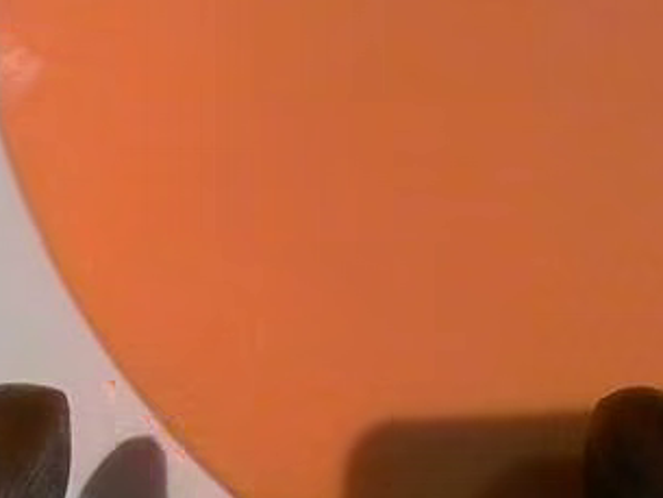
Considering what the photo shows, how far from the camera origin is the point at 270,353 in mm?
117

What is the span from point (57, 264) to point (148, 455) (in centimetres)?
3.6

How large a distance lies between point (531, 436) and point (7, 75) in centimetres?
11.7

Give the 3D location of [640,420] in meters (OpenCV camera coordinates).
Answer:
(0.030, 0.017, 0.087)

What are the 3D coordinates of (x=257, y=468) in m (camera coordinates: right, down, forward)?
(-0.009, 0.028, 0.110)

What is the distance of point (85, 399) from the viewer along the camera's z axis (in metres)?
0.128

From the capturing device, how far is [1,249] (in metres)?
0.164

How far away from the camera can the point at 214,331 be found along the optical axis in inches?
4.77

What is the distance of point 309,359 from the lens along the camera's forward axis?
0.116m

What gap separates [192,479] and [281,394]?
0.017 metres

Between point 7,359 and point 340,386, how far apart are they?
6.0 centimetres

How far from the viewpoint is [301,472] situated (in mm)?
107

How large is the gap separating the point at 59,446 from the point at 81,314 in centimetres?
3.9

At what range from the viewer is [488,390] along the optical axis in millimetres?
108

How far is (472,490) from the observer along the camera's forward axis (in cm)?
10.0

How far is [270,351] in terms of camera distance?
0.117 meters

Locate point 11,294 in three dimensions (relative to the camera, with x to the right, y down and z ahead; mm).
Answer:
(-57, 8, 152)
